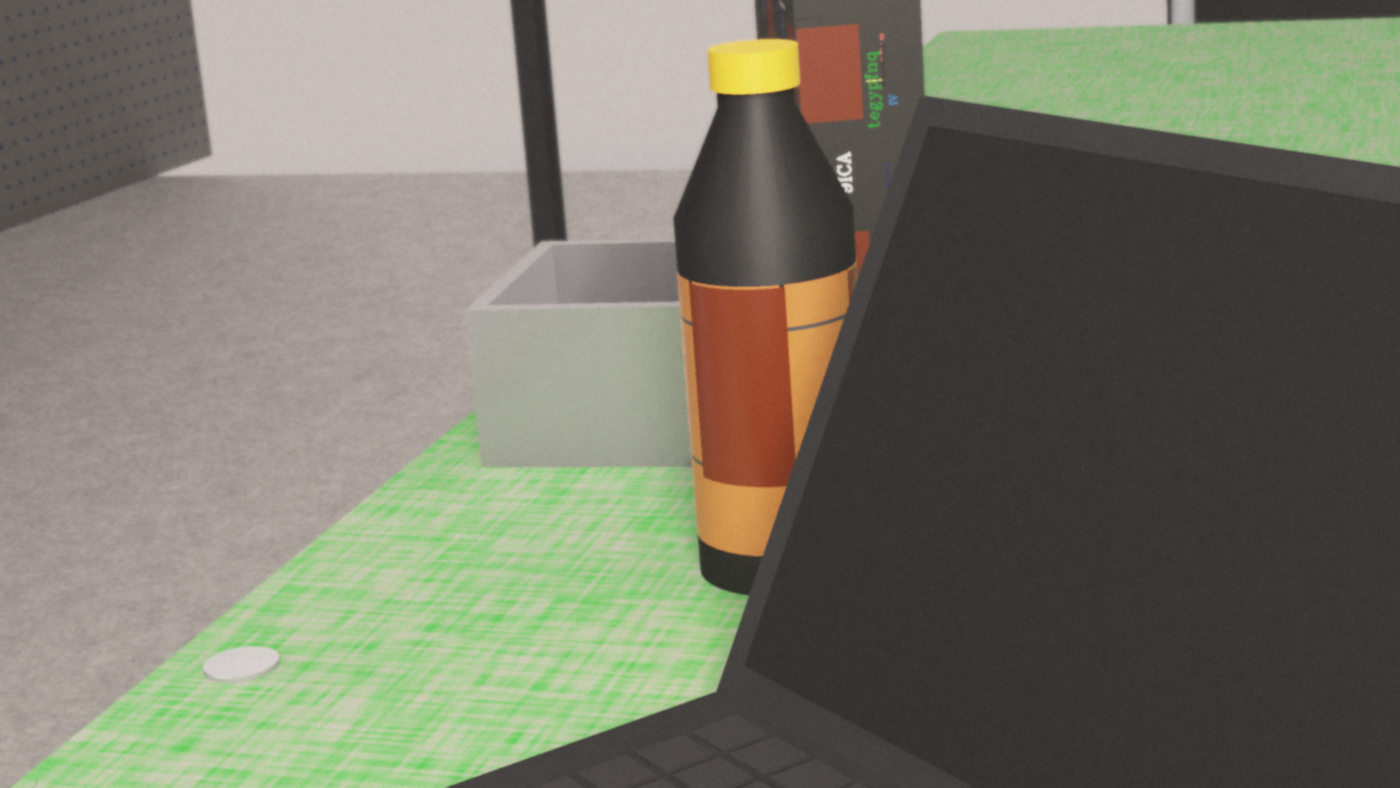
The bottle seen at (756,298) is at a depth of 28.5 in.
The camera sees pixel (1112,515) at a depth of 21.9 in.
Going straight from the coin seen at (241,664) to the bottle seen at (756,298) covers 8.2 in.
Looking through the camera, the coin seen at (241,664) is about 28.6 in away.
Relative to the camera, pixel (1023,81) sits at a depth of 67.5 in.
Pixel (934,310) lies at roughly 24.7 in from the camera.
Pixel (1051,380) appears at a camera distance of 23.0 in.
The distance between the lens and pixel (400,403) is 151.4 in.
